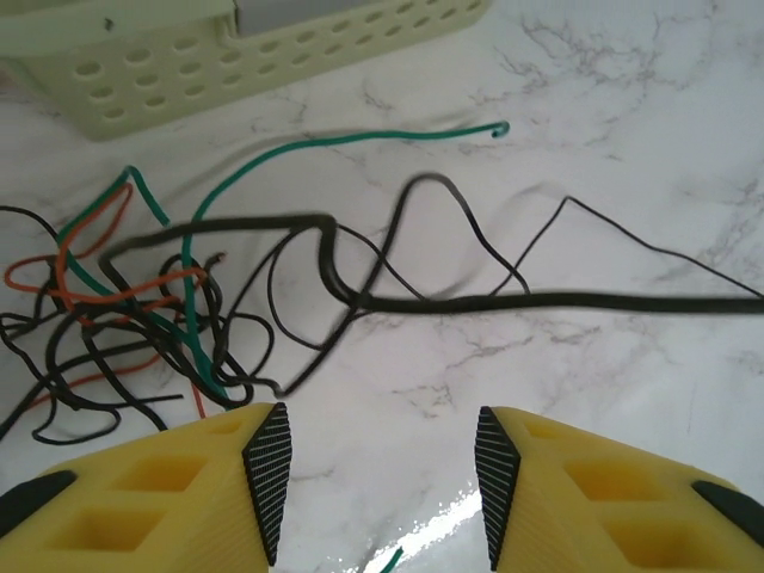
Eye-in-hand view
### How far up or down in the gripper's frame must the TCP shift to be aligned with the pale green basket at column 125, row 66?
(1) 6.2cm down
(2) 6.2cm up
2

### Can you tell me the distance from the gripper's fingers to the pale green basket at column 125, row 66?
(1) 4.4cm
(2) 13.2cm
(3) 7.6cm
2

